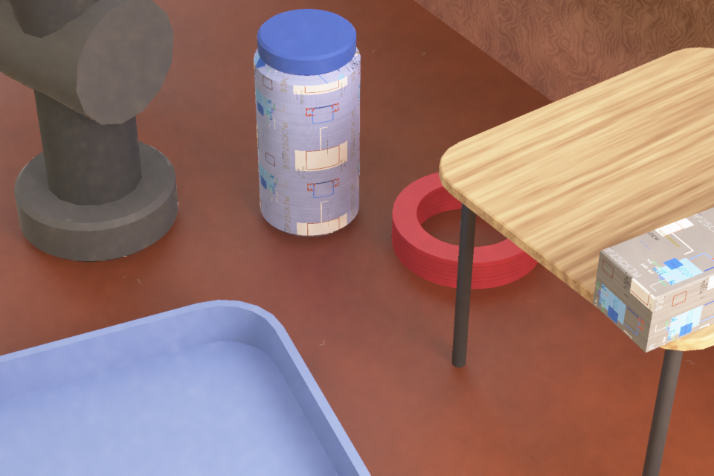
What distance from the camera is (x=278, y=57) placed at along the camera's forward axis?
980 millimetres

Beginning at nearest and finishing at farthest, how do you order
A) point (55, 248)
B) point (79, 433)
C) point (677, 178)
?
1. point (677, 178)
2. point (79, 433)
3. point (55, 248)

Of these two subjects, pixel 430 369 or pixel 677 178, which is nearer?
pixel 677 178

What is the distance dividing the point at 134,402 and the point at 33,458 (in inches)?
2.91

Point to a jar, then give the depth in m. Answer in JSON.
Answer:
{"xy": [308, 121], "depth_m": 1.002}

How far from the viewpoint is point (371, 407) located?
934 millimetres

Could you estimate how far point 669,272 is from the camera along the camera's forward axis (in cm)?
72.9

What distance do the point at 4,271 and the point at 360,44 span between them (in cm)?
40.2

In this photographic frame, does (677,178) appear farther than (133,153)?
No

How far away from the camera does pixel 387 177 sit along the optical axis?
113.0 cm

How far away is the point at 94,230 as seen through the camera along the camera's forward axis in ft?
3.364

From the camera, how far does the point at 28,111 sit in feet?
3.936

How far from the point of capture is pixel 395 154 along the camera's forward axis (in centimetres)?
115.5

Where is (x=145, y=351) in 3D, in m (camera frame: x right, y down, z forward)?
(-0.138, 0.074, 0.958)

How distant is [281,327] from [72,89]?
0.671ft

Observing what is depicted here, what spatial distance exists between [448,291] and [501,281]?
0.039 meters

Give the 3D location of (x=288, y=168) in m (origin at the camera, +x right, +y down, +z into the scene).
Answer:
(-0.048, -0.049, 1.029)

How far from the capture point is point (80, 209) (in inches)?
40.86
